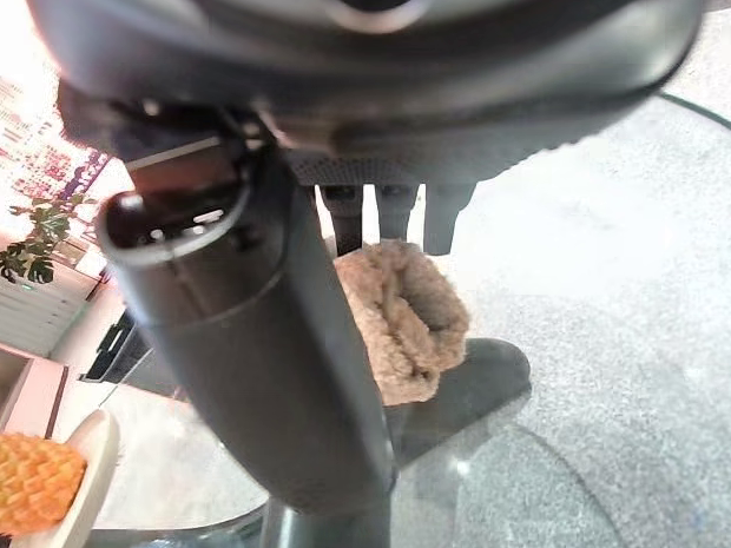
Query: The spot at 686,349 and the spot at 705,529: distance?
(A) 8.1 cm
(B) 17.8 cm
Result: B
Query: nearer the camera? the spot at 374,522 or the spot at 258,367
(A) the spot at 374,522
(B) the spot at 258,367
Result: B
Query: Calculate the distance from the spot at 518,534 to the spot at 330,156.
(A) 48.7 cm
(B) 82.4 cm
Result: A
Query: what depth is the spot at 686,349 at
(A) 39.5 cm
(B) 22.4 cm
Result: A
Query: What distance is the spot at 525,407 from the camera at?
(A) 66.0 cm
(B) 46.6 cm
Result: B
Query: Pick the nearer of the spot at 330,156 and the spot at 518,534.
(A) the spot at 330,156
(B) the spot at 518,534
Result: A
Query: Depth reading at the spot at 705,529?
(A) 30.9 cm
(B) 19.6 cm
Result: A
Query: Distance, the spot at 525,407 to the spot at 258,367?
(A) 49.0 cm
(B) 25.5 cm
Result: A
